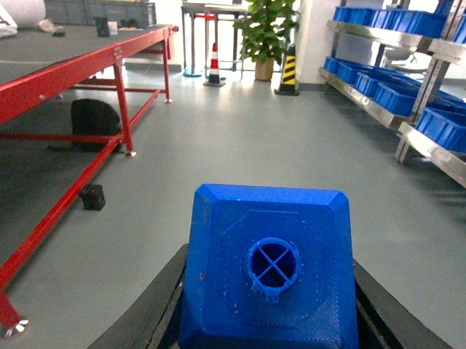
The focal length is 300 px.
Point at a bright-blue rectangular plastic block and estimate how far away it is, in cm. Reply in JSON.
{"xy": [269, 280], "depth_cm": 7.1}
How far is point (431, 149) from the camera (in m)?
1.893
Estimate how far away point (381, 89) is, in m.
2.604
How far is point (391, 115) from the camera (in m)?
2.392
